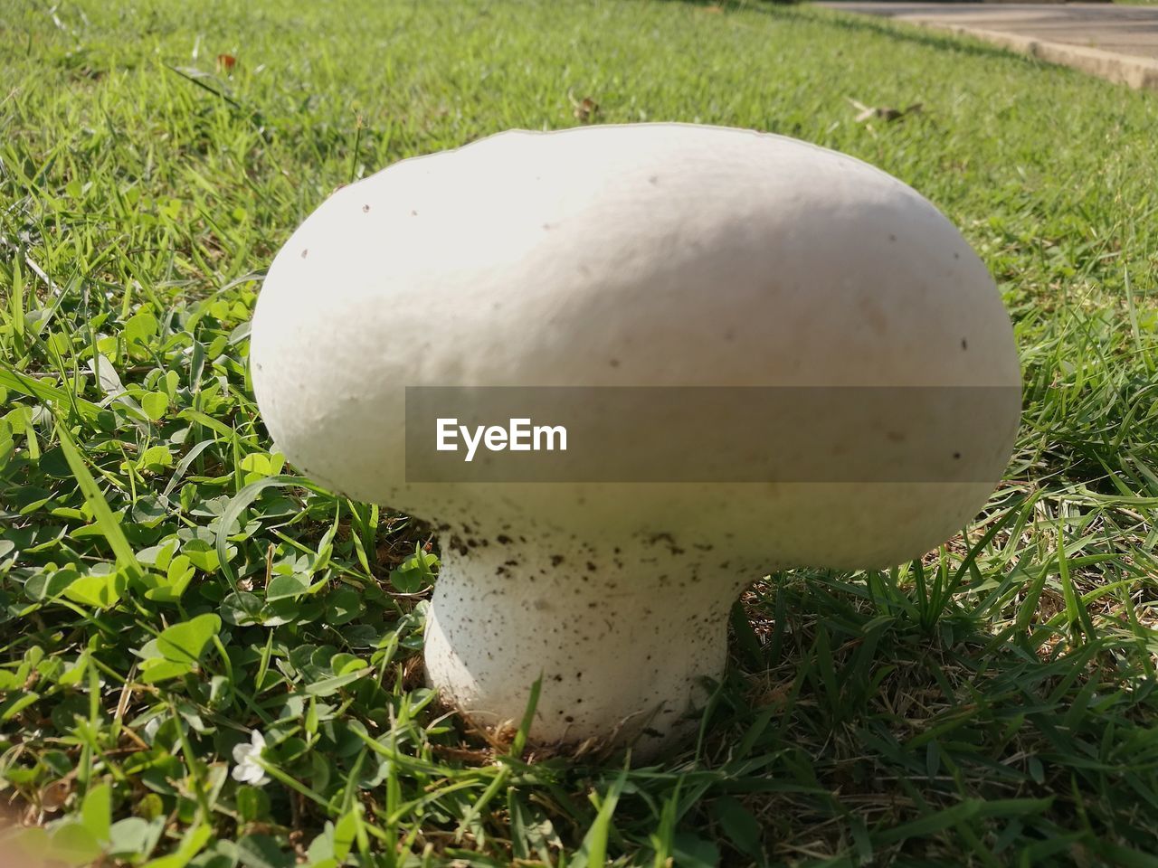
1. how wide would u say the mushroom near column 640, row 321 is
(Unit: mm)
125
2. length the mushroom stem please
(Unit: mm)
57
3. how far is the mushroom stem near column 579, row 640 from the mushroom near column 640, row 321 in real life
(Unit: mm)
72
